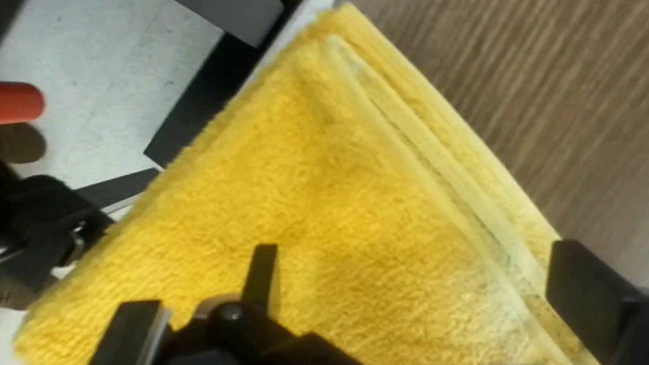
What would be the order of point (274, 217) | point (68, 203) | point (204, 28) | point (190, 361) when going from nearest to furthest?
point (190, 361) < point (274, 217) < point (68, 203) < point (204, 28)

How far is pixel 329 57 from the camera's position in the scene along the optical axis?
0.153 metres

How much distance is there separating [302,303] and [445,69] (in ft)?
0.308

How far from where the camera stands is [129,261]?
159 mm

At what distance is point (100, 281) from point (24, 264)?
0.118 feet

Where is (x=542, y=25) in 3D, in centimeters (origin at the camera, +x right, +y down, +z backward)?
(7.4, -5.3, -17.1)

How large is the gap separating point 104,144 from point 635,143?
0.871 metres

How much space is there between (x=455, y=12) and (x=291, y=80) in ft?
0.204

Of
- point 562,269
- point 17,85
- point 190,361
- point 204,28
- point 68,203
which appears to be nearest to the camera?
point 190,361

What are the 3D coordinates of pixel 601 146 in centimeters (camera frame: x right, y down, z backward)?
(9.9, -1.3, -17.7)

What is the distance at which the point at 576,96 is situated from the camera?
0.174 meters

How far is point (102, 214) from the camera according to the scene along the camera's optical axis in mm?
205

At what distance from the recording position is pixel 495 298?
15.9 centimetres

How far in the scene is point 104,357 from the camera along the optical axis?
0.310 feet

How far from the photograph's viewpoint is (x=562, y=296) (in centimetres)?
13.8

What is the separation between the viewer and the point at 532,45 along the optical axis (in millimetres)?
172

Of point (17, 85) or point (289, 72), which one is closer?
point (289, 72)

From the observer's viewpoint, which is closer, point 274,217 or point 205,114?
point 274,217

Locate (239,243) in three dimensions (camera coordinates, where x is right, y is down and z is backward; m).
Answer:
(-0.027, 0.020, -0.160)

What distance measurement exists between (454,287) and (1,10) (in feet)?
0.476

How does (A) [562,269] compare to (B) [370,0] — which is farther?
(B) [370,0]

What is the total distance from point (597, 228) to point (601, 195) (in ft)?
0.042

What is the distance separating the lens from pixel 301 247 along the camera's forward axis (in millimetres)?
161
